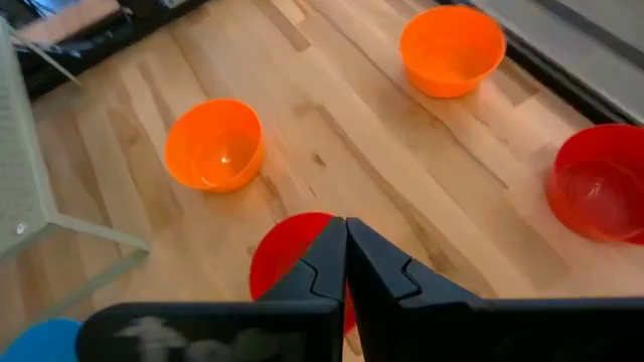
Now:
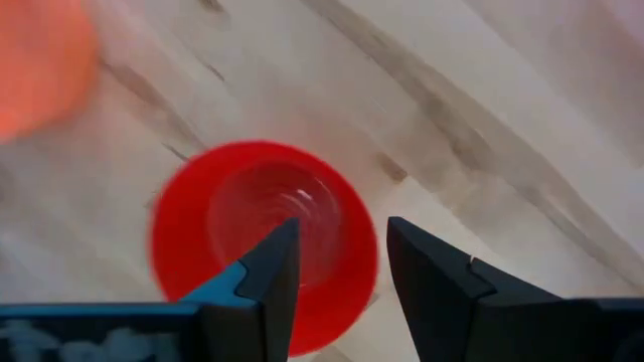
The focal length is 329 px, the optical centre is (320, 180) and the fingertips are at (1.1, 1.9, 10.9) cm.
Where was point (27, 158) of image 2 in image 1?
[199, 210]
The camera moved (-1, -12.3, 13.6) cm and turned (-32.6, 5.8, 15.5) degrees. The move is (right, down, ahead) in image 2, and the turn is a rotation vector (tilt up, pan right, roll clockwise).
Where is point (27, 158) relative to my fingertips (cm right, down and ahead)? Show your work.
Same point in image 1: (199, 210)
Lens distortion: small
With the camera's turn undone = (199, 210) rotated by (32.6, -5.8, -15.5) degrees = (133, 53)
Disparity in x = 133 - 27 = 106 px
Pixels from centre = 133 - 320 = -187 px
Depth = (focal length * move right - pixels from centre * move ahead) / disparity = (329 * (-1) - (-187) * 13.6) / 106 = (-329 - (-2543.2)) / 106 = 2214.2 / 106 = 20.9 cm
Right of the camera ~ -18.9 cm
Down from the camera ~ -1.4 cm
From the fingertips = (right, down, depth) - fingertips = (-18.9, -1.4, 20.9) - (1.1, 1.9, 10.9) = (-20.0, -3.3, 10.0) cm
Between the fingers? no
